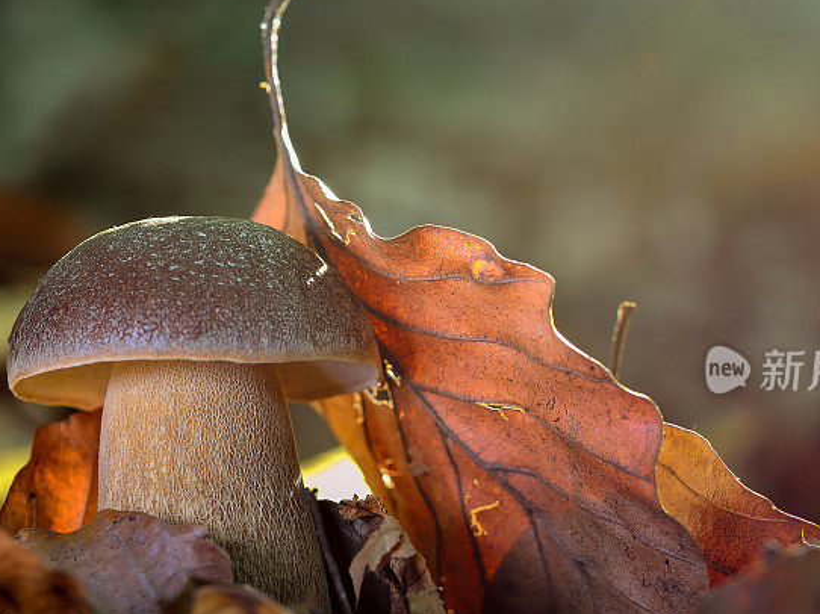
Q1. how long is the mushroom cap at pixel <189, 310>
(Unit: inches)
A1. 2.1

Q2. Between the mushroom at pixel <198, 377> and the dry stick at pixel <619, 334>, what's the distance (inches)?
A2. 3.1

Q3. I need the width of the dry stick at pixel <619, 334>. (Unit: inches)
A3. 0.1

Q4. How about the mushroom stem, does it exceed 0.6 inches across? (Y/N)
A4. Y.

